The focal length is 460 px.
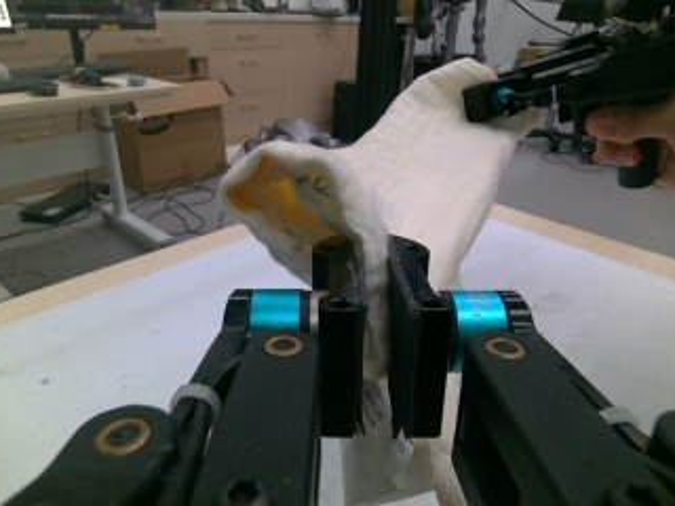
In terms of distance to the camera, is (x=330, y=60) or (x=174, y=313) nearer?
(x=174, y=313)

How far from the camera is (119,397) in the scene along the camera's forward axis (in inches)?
12.15

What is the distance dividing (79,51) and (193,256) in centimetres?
171.3

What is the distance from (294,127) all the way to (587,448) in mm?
2846

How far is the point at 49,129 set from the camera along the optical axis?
204.8 cm

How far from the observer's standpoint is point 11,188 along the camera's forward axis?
2.213m

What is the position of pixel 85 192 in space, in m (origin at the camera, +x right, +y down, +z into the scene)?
(-1.233, -0.294, 2.185)

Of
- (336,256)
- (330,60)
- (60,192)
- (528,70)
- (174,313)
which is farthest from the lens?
(330,60)

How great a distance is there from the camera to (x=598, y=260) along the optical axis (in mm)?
516

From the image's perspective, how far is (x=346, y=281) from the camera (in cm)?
10.8

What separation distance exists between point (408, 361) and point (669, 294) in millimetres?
489

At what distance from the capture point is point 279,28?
299.3cm

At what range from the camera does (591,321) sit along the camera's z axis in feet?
1.358

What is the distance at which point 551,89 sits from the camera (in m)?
0.288

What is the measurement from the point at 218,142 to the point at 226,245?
2.253 meters

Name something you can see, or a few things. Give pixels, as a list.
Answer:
- cloth (422, 180)

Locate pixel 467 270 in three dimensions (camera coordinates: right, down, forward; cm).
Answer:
(13.5, 1.9, 48.3)

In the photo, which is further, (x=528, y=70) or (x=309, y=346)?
(x=528, y=70)
